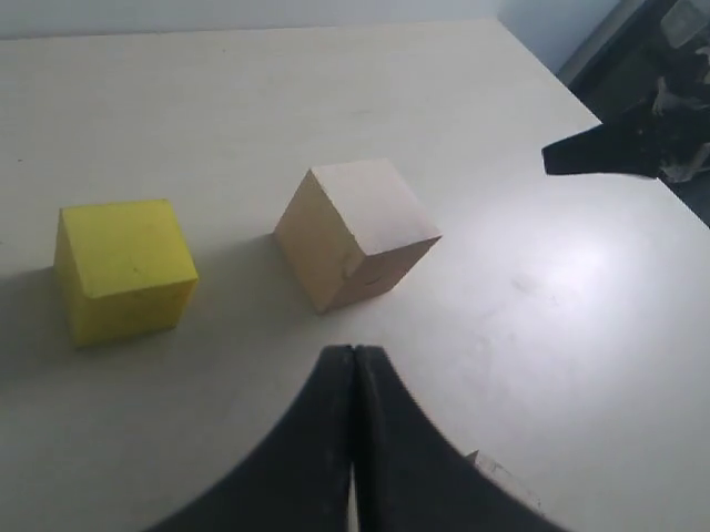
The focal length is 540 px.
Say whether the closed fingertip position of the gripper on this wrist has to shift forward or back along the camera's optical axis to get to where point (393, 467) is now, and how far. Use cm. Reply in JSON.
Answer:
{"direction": "back", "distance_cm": 4.7}

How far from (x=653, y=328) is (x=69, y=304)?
0.57 m

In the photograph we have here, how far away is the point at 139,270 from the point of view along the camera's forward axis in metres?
0.30

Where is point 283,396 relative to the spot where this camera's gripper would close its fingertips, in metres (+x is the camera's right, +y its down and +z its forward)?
(-0.047, 0.071, 0.242)

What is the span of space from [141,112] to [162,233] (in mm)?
179

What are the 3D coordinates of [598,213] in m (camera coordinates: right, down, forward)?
(0.314, -0.036, 0.703)

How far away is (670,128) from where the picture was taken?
0.30 m

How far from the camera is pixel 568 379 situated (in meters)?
0.49

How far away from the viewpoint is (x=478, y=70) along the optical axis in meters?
0.80

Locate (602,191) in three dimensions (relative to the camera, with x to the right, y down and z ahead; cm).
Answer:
(33.9, -6.8, 74.5)

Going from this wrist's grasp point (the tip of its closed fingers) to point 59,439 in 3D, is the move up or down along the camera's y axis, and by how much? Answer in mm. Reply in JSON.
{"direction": "down", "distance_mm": 73}

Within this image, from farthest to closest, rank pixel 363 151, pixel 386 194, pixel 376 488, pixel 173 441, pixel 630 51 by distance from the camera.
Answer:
1. pixel 630 51
2. pixel 363 151
3. pixel 386 194
4. pixel 173 441
5. pixel 376 488

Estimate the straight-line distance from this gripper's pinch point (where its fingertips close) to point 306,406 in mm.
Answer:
32

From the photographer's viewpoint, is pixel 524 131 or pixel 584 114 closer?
pixel 524 131

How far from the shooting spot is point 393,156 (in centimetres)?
58.0

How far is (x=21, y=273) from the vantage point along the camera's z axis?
1.097 ft

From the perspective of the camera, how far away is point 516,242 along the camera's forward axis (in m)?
0.59

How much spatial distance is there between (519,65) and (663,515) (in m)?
0.67

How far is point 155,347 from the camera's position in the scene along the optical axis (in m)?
0.34

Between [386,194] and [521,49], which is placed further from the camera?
[521,49]

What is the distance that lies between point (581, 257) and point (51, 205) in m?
0.53

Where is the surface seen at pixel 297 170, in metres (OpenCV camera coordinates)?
(-0.050, -0.066, 0.501)

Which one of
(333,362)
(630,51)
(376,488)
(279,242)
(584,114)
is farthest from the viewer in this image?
(630,51)

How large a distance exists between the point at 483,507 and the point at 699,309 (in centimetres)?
73.2

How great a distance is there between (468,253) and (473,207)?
70mm

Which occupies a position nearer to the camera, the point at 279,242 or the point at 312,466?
the point at 312,466

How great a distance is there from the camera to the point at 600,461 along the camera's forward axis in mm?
452
